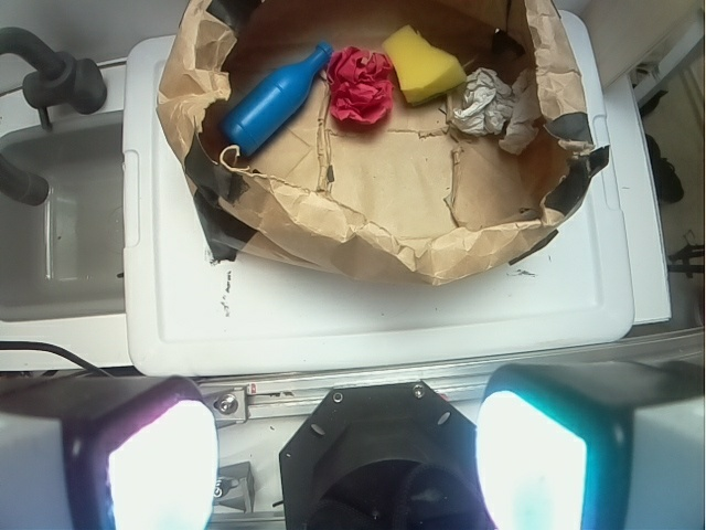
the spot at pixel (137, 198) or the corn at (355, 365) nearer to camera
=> Not in view
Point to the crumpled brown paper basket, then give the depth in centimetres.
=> (332, 226), 19.9cm
